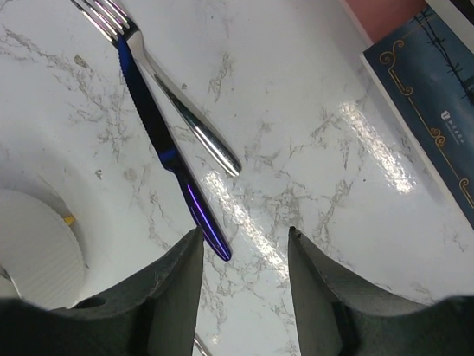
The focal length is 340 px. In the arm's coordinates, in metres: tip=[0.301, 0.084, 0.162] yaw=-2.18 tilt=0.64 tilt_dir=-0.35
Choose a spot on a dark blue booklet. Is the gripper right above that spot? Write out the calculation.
Dark blue booklet: at (458, 138)
Spot straight below the gripper: (278, 170)
Error right in the picture ≈ 0.122 m
Error up in the picture ≈ 0.034 m
Picture right, in the arm's axes = (cos(yaw), sin(yaw)) = (cos(-2.18), sin(-2.18)) = (-0.572, -0.820)
Picture up, in the arm's axes = (-sin(yaw), cos(yaw)) = (0.820, -0.572)
Move = error right × picture right + error up × picture up = 0.122 × (-0.572, -0.820) + 0.034 × (0.820, -0.572) = (-0.042, -0.119) m
New position = tip + move = (0.301, 0.084) + (-0.042, -0.119) = (0.259, -0.035) m
Length of the move = √((-0.042)² + (-0.119)²) = 0.126 m
Lined up (within 0.02 m)? 0.126 ≥ 0.02, so no
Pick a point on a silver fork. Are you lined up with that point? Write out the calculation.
Silver fork: at (182, 111)
Spot straight below the gripper: (278, 170)
Error right in the picture ≈ -0.082 m
Error up in the picture ≈ 0.050 m
Picture right, in the arm's axes = (cos(yaw), sin(yaw)) = (cos(-2.18), sin(-2.18)) = (-0.572, -0.820)
Picture up, in the arm's axes = (-sin(yaw), cos(yaw)) = (0.820, -0.572)
Move = error right × picture right + error up × picture up = -0.082 × (-0.572, -0.820) + 0.050 × (0.820, -0.572) = (0.088, 0.039) m
New position = tip + move = (0.301, 0.084) + (0.088, 0.039) = (0.389, 0.123) m
Length of the move = √(0.088² + 0.039²) = 0.096 m
Lined up (within 0.02 m)? 0.096 ≥ 0.02, so no
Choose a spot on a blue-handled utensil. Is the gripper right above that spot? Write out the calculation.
Blue-handled utensil: at (161, 138)
Spot straight below the gripper: (278, 170)
Error right in the picture ≈ -0.104 m
Error up in the picture ≈ 0.028 m
Picture right, in the arm's axes = (cos(yaw), sin(yaw)) = (cos(-2.18), sin(-2.18)) = (-0.572, -0.820)
Picture up, in the arm's axes = (-sin(yaw), cos(yaw)) = (0.820, -0.572)
Move = error right × picture right + error up × picture up = -0.104 × (-0.572, -0.820) + 0.028 × (0.820, -0.572) = (0.082, 0.069) m
New position = tip + move = (0.301, 0.084) + (0.082, 0.069) = (0.383, 0.153) m
Length of the move = √(0.082² + 0.069²) = 0.107 m
Lined up (within 0.02 m)? 0.107 ≥ 0.02, so no
